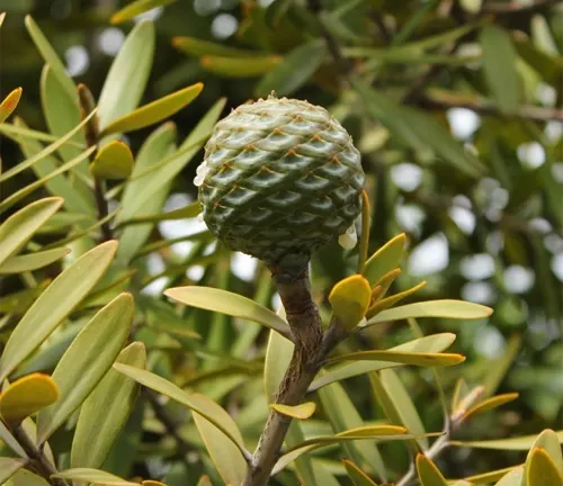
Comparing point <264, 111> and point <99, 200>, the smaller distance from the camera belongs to point <264, 111>.
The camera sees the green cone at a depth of 517mm.
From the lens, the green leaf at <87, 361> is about 543mm away.
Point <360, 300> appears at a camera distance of 521mm.
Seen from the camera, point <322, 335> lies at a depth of 541mm.
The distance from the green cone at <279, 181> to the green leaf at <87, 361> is 104mm.
